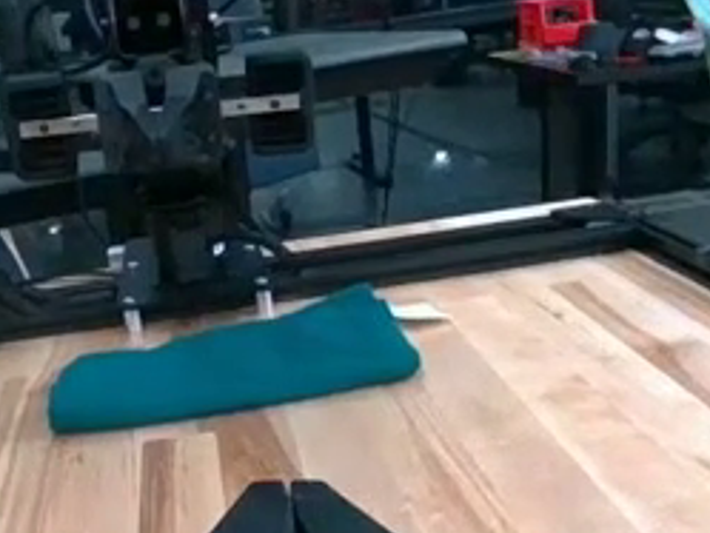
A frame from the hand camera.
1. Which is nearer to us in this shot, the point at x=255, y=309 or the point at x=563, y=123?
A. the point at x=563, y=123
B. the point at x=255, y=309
B
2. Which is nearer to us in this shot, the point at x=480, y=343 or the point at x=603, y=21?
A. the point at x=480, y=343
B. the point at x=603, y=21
A
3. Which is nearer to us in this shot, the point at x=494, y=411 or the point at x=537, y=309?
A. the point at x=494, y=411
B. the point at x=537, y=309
A
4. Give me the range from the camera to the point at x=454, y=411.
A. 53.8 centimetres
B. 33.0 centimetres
A
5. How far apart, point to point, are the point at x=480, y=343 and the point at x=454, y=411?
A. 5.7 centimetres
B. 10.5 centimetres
B
